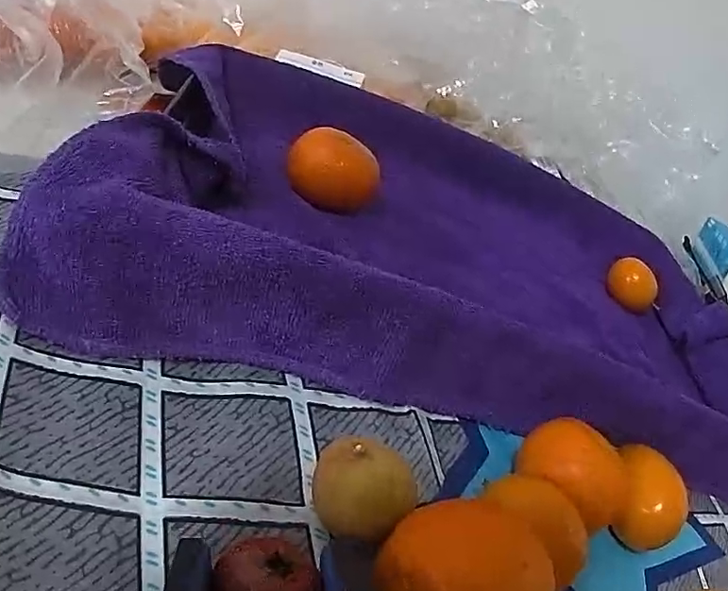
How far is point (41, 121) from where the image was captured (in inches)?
8.38

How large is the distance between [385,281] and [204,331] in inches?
2.07

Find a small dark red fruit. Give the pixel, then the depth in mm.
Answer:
(266, 587), 99 mm

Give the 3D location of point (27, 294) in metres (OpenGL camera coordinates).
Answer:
(-0.089, 0.003, -0.137)

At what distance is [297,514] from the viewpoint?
0.447 feet

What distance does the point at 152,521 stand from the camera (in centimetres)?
11.7

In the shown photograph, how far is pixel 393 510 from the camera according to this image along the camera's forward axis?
0.128 m

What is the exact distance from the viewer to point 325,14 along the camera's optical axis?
14.71 inches

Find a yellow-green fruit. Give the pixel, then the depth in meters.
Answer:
[364, 488], 0.127 meters

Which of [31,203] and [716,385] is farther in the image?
[716,385]

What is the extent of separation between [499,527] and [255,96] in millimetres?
265

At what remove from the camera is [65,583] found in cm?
9.6

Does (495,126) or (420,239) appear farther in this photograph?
(495,126)

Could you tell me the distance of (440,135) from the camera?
1.130 ft

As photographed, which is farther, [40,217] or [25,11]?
[25,11]

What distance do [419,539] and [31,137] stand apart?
0.699 ft

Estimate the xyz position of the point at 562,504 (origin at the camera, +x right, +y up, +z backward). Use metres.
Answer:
(0.055, -0.053, -0.144)

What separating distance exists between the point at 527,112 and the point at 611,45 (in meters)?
0.166

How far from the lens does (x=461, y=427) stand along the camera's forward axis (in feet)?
0.615
